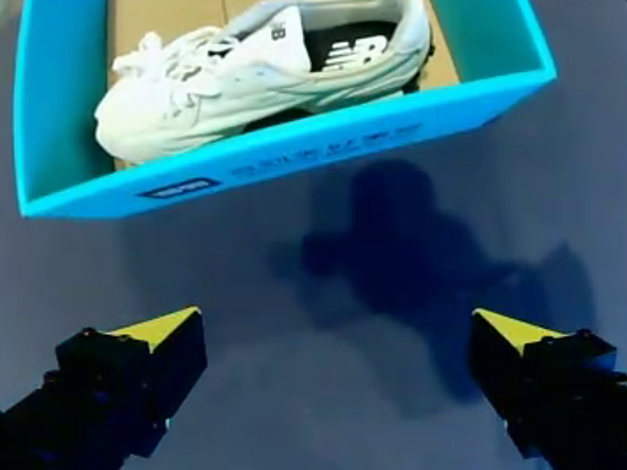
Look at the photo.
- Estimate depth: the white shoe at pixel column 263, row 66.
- 20.9cm.
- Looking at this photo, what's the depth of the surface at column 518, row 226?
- 32.2cm.
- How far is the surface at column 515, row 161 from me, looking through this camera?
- 31.8cm.
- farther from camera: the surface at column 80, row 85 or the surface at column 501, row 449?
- The surface at column 501, row 449.
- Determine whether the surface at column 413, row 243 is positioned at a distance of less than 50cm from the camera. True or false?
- True.
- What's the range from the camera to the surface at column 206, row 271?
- 34.0cm.
